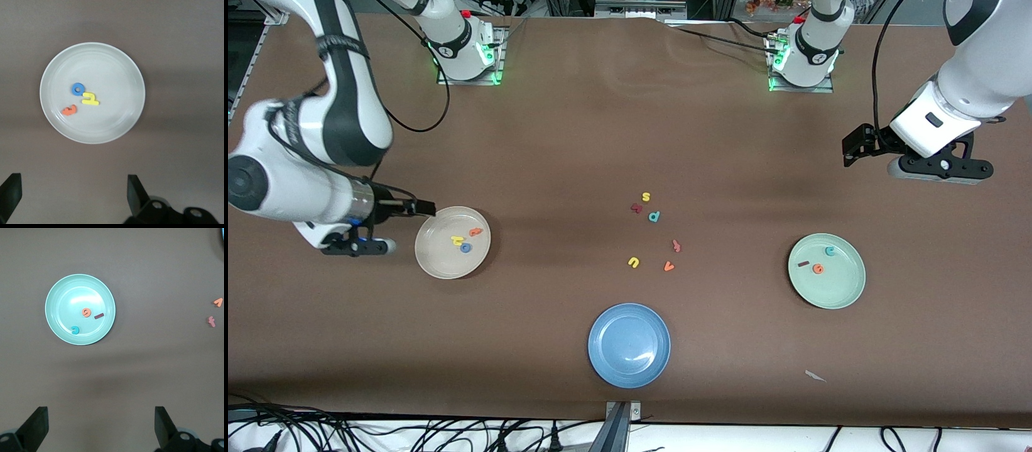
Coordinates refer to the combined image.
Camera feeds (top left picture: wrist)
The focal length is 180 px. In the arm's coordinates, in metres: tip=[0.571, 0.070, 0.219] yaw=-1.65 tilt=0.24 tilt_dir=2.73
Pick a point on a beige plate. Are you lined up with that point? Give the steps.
Beige plate: at (119, 70)
Where the gripper would land: (89, 106)
Offset right in the picture ≈ 0.055 m
Offset up in the picture ≈ 0.072 m
Picture right, in the arm's axes = (cos(yaw), sin(yaw)) = (cos(-1.65), sin(-1.65)) = (-0.079, -0.997)
Picture up, in the arm's axes = (-sin(yaw), cos(yaw)) = (0.997, -0.079)
Move = offset right * picture right + offset up * picture up = 0.055 * (-0.079, -0.997) + 0.072 * (0.997, -0.079) = (0.067, -0.061) m
New position = tip + move = (0.571, 0.070) + (0.067, -0.061) = (0.638, 0.009) m
Distance to move = sqrt(0.067^2 + (-0.061)^2) = 0.091 m
Lined up (within 0.02 m)? 0.091 >= 0.02, so no
